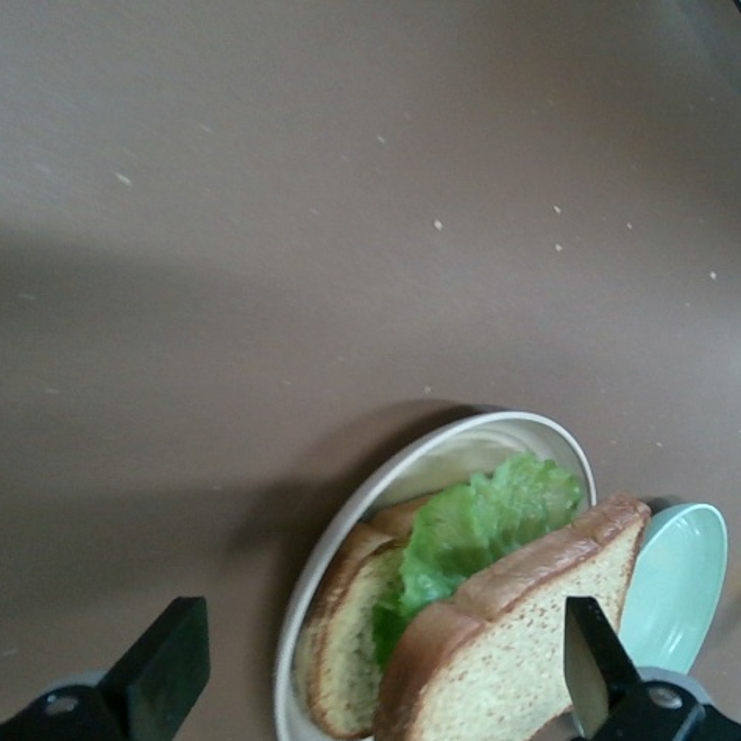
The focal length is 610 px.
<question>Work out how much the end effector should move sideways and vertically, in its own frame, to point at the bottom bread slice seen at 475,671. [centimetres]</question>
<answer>2.7 right; 4.0 down</answer>
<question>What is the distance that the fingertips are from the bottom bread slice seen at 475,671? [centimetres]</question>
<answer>6.1</answer>
